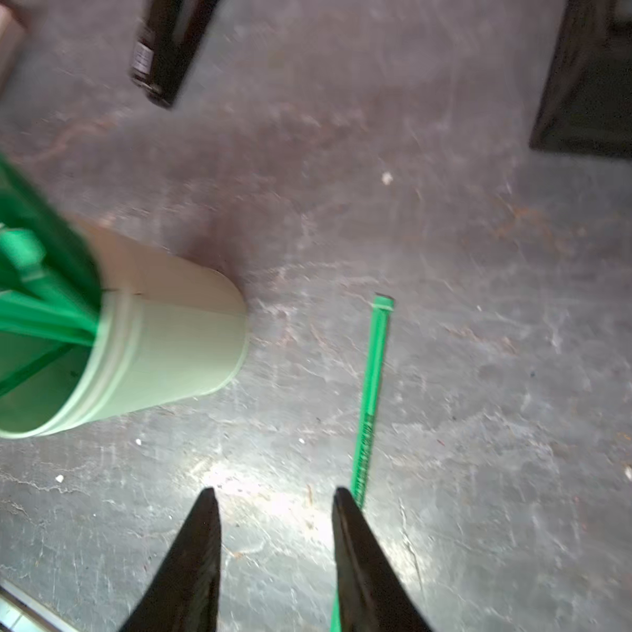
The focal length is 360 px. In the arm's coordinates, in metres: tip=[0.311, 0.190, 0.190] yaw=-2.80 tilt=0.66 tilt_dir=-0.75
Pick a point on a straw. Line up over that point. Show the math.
Straw: pixel (372, 394)
Spot straight below the gripper: (362, 411)
Error right in the image: about 0.007 m
Error up in the image: about 0.011 m
Image right, in the arm's axes = (cos(yaw), sin(yaw)) = (cos(-2.80), sin(-2.80)) = (-0.942, -0.335)
Image up, in the arm's axes = (-sin(yaw), cos(yaw)) = (0.335, -0.942)
Move = error right * image right + error up * image up = 0.007 * (-0.942, -0.335) + 0.011 * (0.335, -0.942) = (-0.003, -0.013) m
Target = tip + move = (0.311, 0.190) + (-0.003, -0.013) = (0.308, 0.177) m
Distance to move = sqrt((-0.003)^2 + (-0.013)^2) = 0.013 m
Already lined up (within 0.02 m)? 0.013 < 0.02, so yes
